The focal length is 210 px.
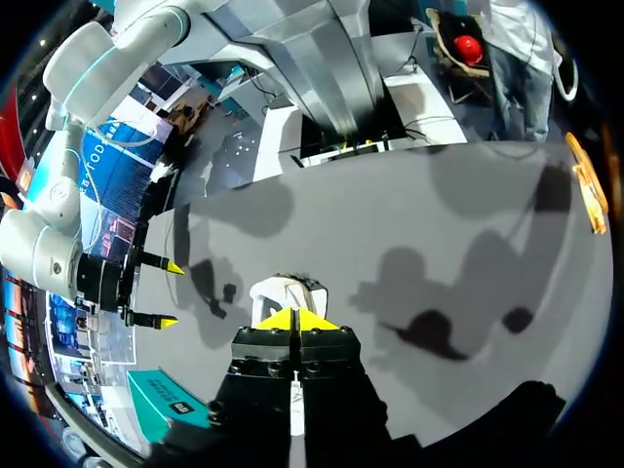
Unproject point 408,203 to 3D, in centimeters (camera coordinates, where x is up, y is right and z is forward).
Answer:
(4.8, 17.5, 31.3)

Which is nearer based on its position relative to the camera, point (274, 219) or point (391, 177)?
point (391, 177)

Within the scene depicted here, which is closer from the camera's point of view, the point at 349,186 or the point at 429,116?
the point at 349,186

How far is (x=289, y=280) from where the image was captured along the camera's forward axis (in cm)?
29.8

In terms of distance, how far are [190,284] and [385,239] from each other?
502 mm

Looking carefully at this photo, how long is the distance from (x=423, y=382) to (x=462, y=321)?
0.112 metres

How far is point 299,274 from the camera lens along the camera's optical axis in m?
0.367

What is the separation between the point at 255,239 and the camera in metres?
0.437

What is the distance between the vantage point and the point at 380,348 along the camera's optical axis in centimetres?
26.5

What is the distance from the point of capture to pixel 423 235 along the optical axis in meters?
0.287

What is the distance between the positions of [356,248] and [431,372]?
248 millimetres

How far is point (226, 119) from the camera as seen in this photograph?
232.6cm

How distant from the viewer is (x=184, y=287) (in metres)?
0.511

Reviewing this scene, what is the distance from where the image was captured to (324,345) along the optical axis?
8.5 cm

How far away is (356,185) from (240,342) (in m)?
0.341

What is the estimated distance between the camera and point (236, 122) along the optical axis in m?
2.161

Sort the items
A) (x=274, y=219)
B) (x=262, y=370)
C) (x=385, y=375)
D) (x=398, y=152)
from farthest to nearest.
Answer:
(x=274, y=219), (x=398, y=152), (x=385, y=375), (x=262, y=370)

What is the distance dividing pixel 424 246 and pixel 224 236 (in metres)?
0.435

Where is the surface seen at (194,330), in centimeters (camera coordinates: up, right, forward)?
(-26.1, -29.0, 44.9)

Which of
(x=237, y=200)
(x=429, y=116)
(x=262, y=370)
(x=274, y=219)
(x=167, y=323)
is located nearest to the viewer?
(x=262, y=370)

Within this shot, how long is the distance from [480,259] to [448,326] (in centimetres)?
11.3

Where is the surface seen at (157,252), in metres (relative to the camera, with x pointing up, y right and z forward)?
(-0.077, -0.566, 0.654)

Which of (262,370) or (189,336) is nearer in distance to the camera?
(262,370)
